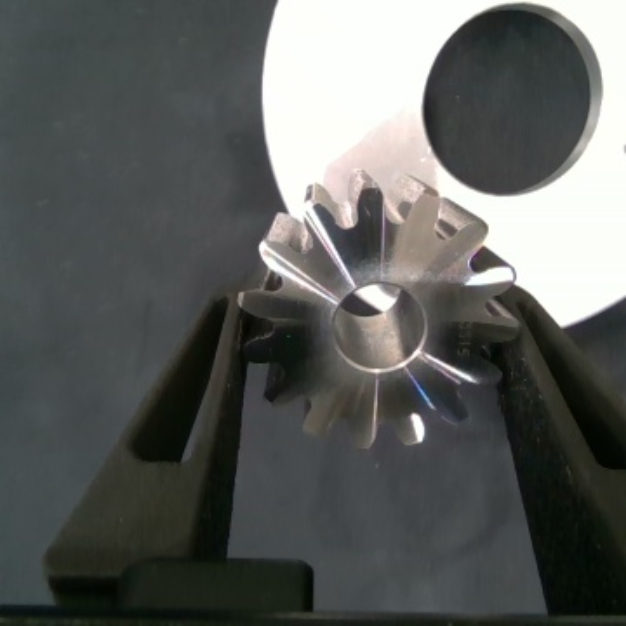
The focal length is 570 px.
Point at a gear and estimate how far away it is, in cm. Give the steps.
Position in the image: (352, 275)
Opposite edges: (336, 420), (427, 189)
Apparent size = √((427 − 336)² + (420 − 189)²) = 248 px
Physical size ≈ 4.6 cm
Depth = focal length × physical size ÷ apparent size = 570 × 4.6 ÷ 248 = 10.6 cm
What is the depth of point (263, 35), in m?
0.159
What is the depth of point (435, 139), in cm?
16.7
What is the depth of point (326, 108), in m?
0.160
